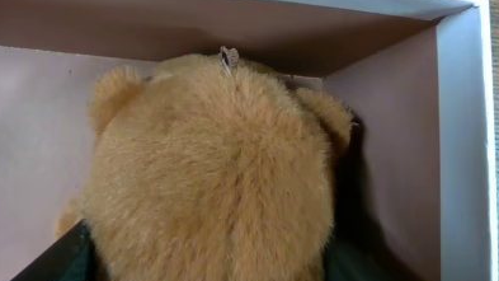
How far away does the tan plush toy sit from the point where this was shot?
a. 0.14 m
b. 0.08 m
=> b
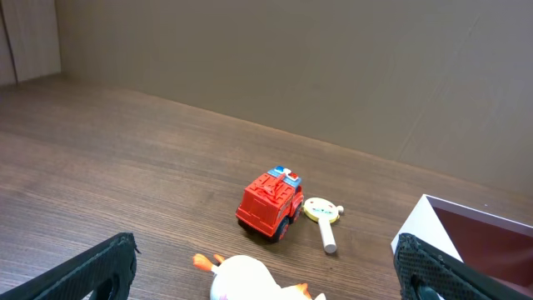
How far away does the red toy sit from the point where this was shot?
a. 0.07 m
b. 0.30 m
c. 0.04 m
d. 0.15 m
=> b
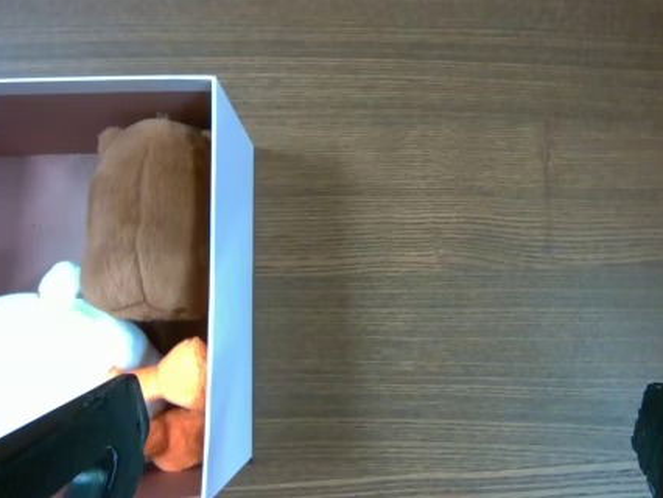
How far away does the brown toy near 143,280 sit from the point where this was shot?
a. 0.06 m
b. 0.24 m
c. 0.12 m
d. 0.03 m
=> b
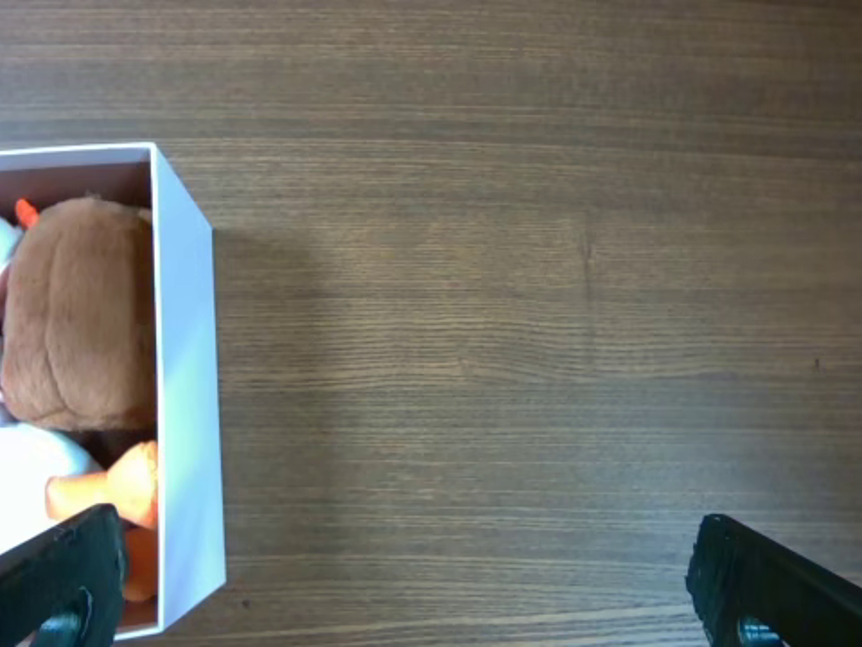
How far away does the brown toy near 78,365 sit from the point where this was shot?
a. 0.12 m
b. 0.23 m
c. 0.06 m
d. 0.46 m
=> b
